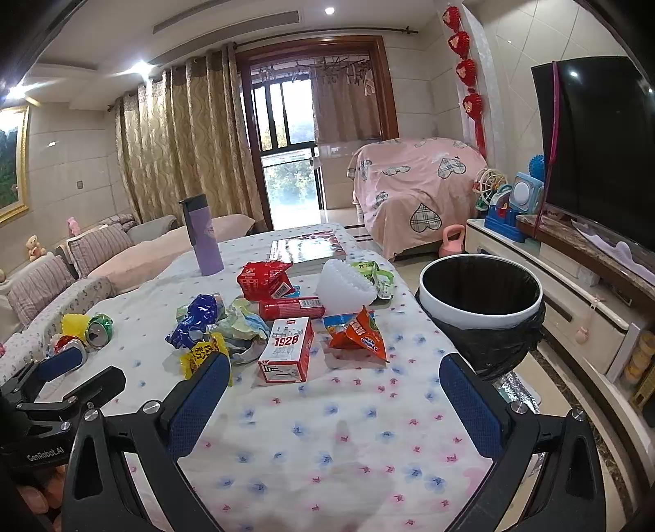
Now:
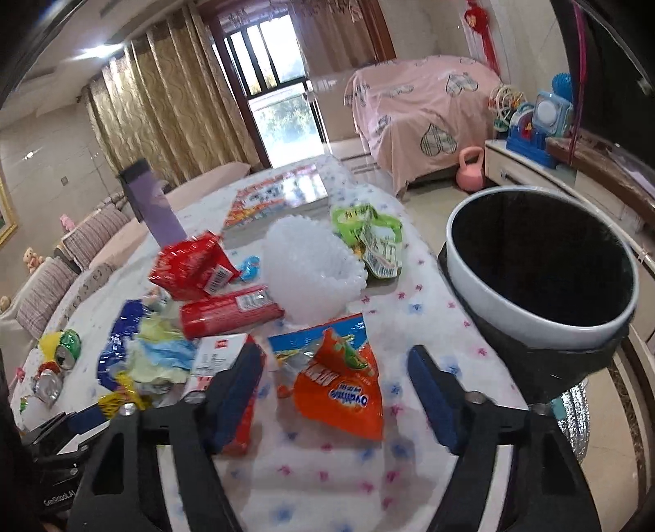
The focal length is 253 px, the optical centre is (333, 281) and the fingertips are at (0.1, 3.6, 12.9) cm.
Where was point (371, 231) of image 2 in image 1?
[376, 275]
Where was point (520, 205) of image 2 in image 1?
[470, 265]
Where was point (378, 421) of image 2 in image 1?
[383, 358]
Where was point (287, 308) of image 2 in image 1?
[330, 308]
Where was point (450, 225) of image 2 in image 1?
[422, 275]
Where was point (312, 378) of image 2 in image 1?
[354, 329]
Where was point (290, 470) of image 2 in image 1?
[339, 380]
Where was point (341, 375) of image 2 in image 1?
[366, 332]
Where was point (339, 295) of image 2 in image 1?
[363, 300]
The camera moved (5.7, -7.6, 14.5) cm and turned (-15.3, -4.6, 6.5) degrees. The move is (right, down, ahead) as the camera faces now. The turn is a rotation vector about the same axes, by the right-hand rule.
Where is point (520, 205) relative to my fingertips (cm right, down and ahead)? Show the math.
Match in image 1: (470, 265)
Lens distortion: too large to triangulate
Depth by eye ≈ 22.5 cm
Right of the camera ≈ 21.9 cm
Down from the camera ≈ -8.9 cm
From the fingertips = (right, down, depth) - fingertips = (21.9, -8.9, 22.5) - (0.1, 3.6, 12.9) = (21.8, -12.5, 9.6) cm
If I closed now, would that point be between the fingertips? no
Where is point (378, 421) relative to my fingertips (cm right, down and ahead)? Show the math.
Match in image 1: (383, 358)
Lens distortion: too large to triangulate
Depth by eye ≈ 12.1 cm
Right of the camera ≈ 2.4 cm
Down from the camera ≈ 7.6 cm
From the fingertips = (right, down, depth) - fingertips = (2.4, 7.6, 12.1) - (0.1, 3.6, 12.9) = (2.3, 4.0, -0.8) cm
If I closed now, would that point be between the fingertips? no
